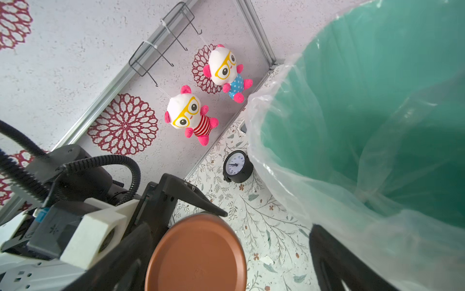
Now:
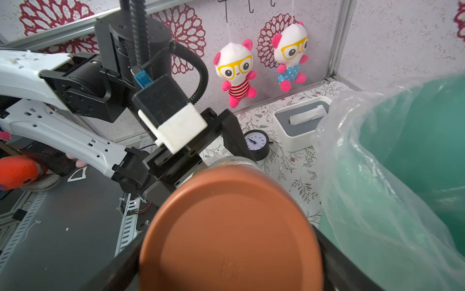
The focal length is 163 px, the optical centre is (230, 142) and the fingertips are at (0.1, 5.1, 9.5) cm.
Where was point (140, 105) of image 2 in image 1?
[36, 249]
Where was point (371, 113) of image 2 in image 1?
[274, 103]
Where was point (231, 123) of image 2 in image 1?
[171, 185]
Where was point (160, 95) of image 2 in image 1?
[52, 228]
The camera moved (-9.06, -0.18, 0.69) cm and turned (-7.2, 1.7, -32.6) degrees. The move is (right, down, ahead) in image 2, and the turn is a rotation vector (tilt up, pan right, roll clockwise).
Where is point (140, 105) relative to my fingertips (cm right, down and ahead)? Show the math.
In image 1: (36, 249)
Lens distortion: small
With the camera's turn undone = (36, 249) rotated by (7.2, -1.7, 32.6) degrees = (8, 106)
Shift in x = 8 - 140 = -132 px
Pixels from centre = 8 - 230 = -222 px
Depth = (focal length × move right - pixels from centre × move ahead) / shift = (163 × (-9.06) - (-222) × 0.69) / (-132) = (-1476.78 - (-153.18)) / (-132) = -1323.6 / (-132) = 10.0 cm
Right of the camera ≈ -5.5 cm
Down from the camera ≈ -2.1 cm
Offset = (right, down, depth) - fingertips = (-5.5, -2.1, 10.0) - (0.1, 5.1, 9.5) = (-5.6, -7.2, 0.5) cm
Would the fingertips close on that exact spot? no
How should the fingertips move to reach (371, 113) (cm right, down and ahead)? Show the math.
In image 1: (274, 103)
Lens distortion: small
With the camera's turn undone = (274, 103) rotated by (7.2, -1.7, 32.6) degrees = (290, 112)
Shift in x = 290 - 371 = -81 px
Pixels from centre = 290 - 230 = 60 px
Depth = (focal length × move right - pixels from centre × move ahead) / shift = (163 × (-9.06) - 60 × 0.69) / (-81) = (-1476.78 - 41.4) / (-81) = -1518.18 / (-81) = 18.7 cm
Right of the camera ≈ 16.2 cm
Down from the camera ≈ -3.1 cm
Offset = (right, down, depth) - fingertips = (16.2, -3.1, 18.7) - (0.1, 5.1, 9.5) = (16.1, -8.2, 9.2) cm
Would the fingertips close on that exact spot? no
